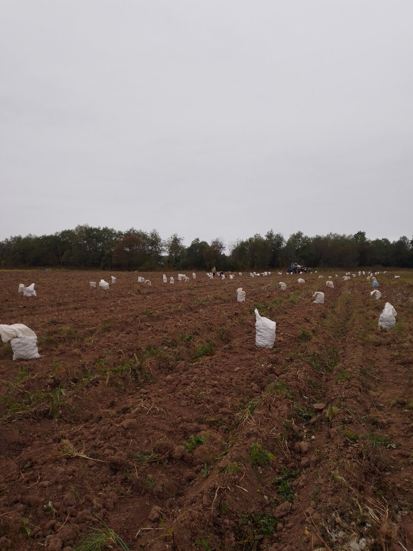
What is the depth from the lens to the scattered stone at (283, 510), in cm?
260.9
